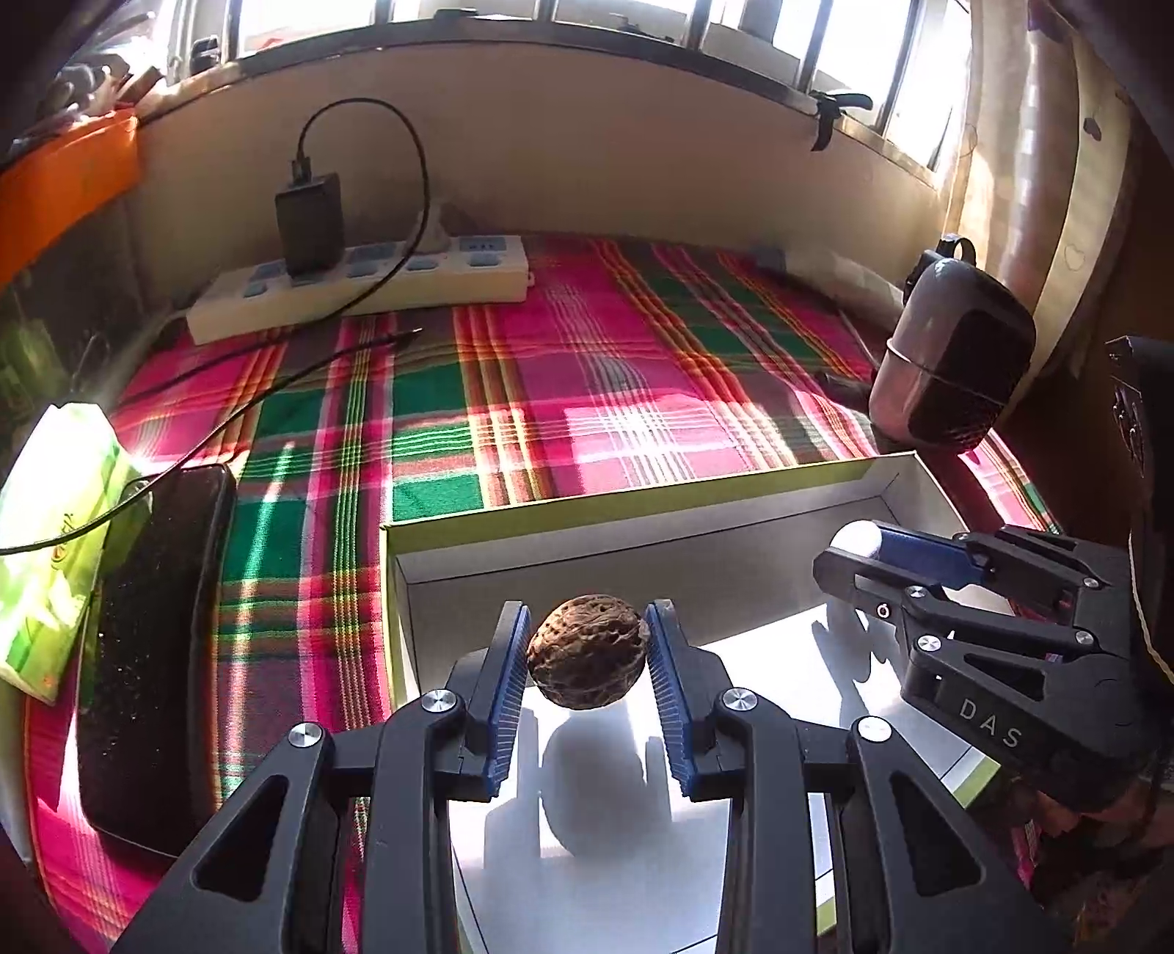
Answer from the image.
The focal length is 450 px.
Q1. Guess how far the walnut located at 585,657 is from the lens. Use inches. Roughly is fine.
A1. 4 in

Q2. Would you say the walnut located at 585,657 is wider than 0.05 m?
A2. nope

